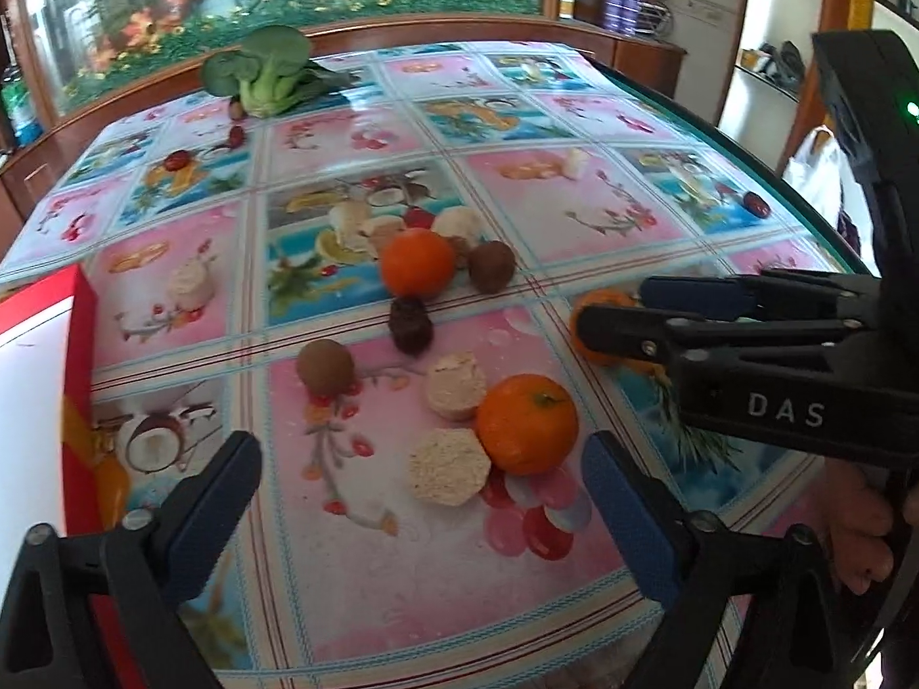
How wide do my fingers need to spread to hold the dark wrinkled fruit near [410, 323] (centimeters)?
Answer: 1.9 cm
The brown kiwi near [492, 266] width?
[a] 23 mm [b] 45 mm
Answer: a
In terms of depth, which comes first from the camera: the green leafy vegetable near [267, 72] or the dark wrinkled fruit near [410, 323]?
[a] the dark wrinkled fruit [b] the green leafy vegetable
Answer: a
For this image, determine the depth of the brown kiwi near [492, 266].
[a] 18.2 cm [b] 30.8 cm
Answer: a
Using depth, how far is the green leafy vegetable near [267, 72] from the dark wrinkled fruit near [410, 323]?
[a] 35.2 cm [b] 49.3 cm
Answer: a
